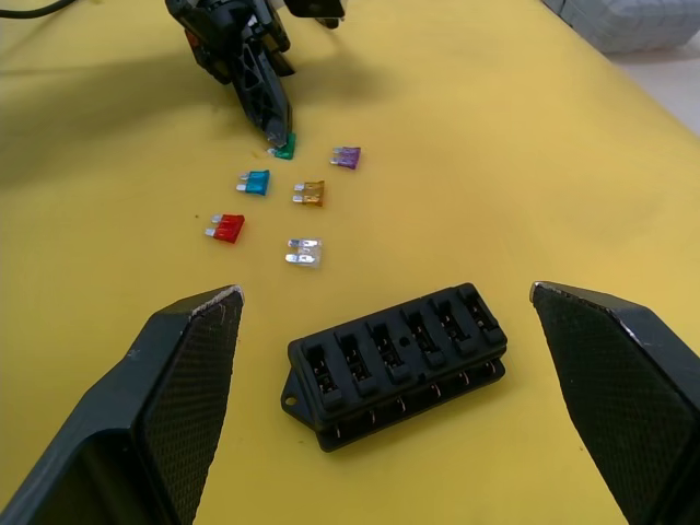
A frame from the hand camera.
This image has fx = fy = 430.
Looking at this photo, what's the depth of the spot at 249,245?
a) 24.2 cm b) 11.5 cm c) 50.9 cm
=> a) 24.2 cm
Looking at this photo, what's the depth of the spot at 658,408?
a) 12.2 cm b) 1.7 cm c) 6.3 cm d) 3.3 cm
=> c) 6.3 cm
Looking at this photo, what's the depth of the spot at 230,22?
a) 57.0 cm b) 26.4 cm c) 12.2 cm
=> b) 26.4 cm
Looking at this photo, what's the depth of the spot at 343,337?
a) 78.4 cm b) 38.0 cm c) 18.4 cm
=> c) 18.4 cm
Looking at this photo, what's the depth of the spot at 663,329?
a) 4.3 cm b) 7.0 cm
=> b) 7.0 cm
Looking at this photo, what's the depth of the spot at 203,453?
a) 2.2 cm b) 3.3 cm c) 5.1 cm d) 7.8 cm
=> d) 7.8 cm
